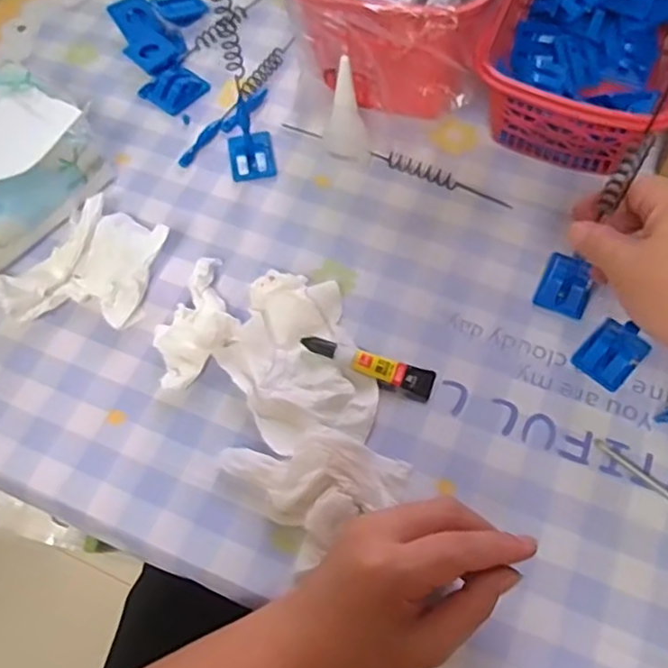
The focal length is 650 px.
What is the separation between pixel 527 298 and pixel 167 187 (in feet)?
0.932

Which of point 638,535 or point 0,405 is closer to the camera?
point 638,535

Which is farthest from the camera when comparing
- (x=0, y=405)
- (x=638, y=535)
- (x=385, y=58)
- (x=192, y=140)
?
(x=192, y=140)

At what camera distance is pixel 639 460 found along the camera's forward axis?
1.291 ft

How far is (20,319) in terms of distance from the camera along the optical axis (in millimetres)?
449

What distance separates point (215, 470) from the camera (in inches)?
15.70

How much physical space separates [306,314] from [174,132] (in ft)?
0.688

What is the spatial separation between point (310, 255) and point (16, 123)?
22.2 cm

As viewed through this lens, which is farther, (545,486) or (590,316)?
(590,316)

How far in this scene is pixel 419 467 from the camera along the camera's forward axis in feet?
1.304

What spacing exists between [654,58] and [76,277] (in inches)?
19.08

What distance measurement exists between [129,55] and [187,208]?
0.545 feet

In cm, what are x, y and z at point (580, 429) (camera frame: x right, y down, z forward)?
(15.4, 6.0, 40.5)

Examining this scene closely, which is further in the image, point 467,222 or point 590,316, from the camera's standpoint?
point 467,222

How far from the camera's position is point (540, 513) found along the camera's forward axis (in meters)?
0.383

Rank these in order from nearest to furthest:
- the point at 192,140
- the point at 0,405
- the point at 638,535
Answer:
the point at 638,535
the point at 0,405
the point at 192,140

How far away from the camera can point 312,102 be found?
517 millimetres

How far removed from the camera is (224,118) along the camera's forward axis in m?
0.528

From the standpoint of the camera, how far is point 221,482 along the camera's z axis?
15.49 inches

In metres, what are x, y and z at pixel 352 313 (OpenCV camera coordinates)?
(0.013, -0.014, 0.450)

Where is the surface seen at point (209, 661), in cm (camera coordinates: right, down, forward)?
(-6.4, 17.0, 33.3)

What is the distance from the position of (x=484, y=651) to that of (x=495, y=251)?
26.3 cm

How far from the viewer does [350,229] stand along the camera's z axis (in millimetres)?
483
